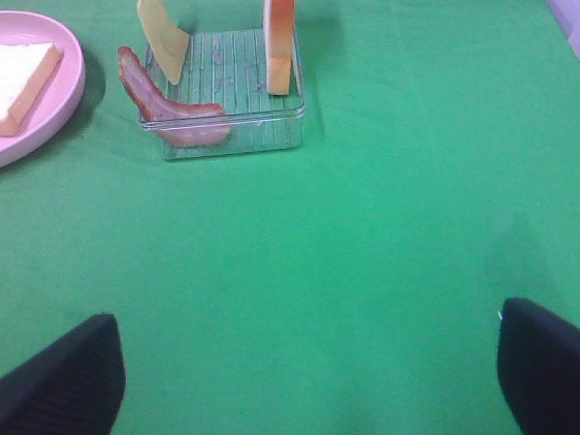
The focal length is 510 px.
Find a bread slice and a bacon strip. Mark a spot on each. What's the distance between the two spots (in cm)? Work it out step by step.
Bread slice: at (276, 55), depth ≈ 44.3 cm
Bacon strip: at (156, 107), depth ≈ 42.0 cm
Difference across the image ≈ 10.8 cm
Depth difference = 44.3 − 42.0 = 2.3 cm
Total distance = √(difference across the image² + depth difference²) = √(10.8² + 2.3²) = 11.0 cm
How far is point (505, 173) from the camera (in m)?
0.421
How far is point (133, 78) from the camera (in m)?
0.394
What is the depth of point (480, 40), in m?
0.519
